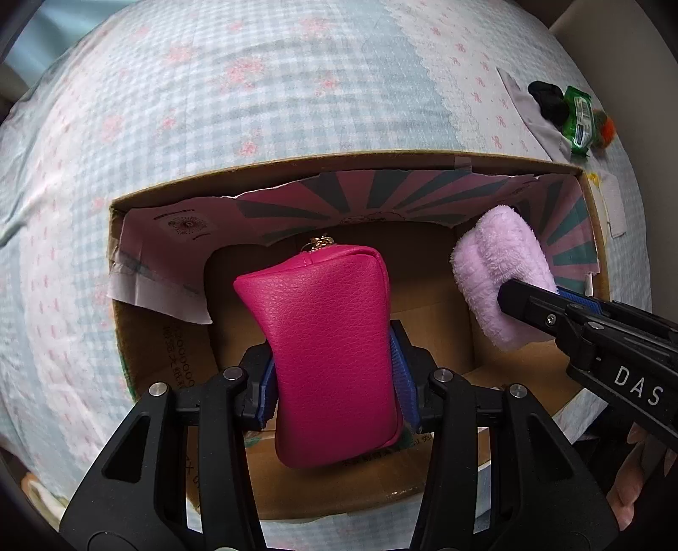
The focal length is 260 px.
camera to the spot at pixel (332,330) distance pls
(in cm) Format: JSON
Answer:
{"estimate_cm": 9}
How far is the spot at pixel (465,339) from me, looking through this camera in cm? Format: JSON
Answer:
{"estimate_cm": 20}
Quick sanity check: the spot at pixel (273,41) more than 10 cm out from the camera? Format: JSON
Answer:
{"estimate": true}
Depth estimate for the spot at pixel (534,370), please. (in cm) Format: JSON
Answer:
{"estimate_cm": 15}
I'm wondering how far the spot at pixel (273,41) is from the spot at pixel (176,251). (in cm) Format: JSON
Answer:
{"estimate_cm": 25}
What distance is the spot at pixel (123,313) from the camera at in cm? Format: JSON
Answer:
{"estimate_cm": 9}
